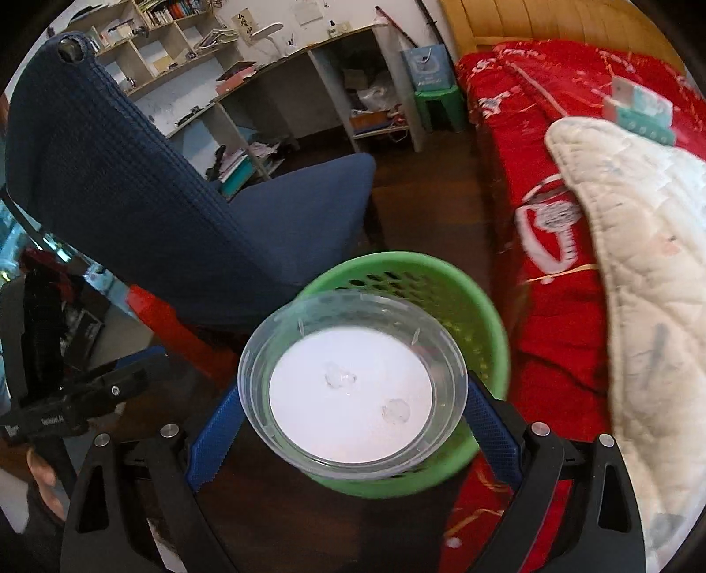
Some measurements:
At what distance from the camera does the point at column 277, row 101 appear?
About 1612mm
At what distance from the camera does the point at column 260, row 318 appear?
About 408mm
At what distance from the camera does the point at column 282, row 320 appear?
About 126mm
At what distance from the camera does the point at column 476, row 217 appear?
About 917mm
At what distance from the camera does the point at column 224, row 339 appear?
About 618mm
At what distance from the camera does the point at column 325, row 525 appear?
About 547mm
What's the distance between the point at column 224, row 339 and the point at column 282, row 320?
About 575mm
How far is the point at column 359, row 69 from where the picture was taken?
About 1067mm
